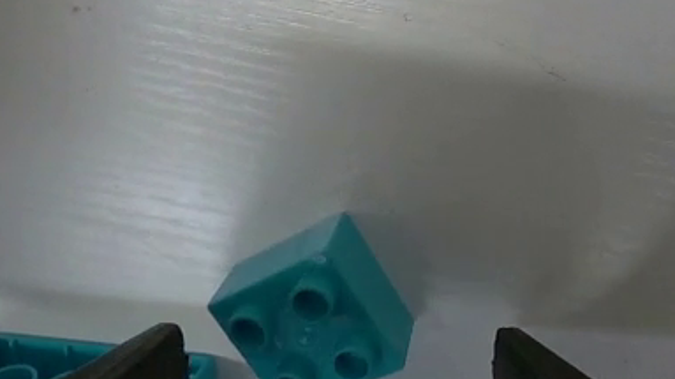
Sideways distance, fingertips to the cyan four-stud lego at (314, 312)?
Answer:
0.4 cm left
